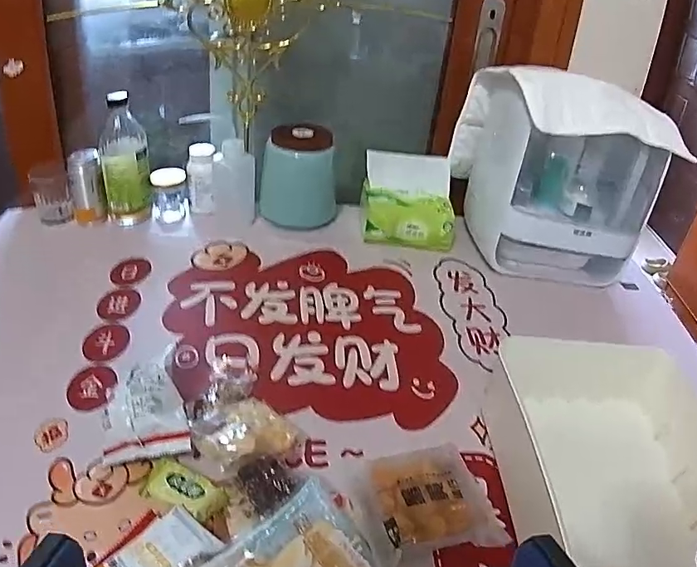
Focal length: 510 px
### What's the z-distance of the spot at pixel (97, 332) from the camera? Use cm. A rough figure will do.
roughly 53 centimetres

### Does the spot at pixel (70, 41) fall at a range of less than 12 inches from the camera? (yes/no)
no

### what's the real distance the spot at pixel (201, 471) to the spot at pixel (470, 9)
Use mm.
roughly 703 millimetres

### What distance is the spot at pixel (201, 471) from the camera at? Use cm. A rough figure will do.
roughly 40 centimetres

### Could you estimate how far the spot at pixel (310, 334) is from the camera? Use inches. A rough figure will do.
roughly 22 inches

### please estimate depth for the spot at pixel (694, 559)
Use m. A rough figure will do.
roughly 0.38 metres

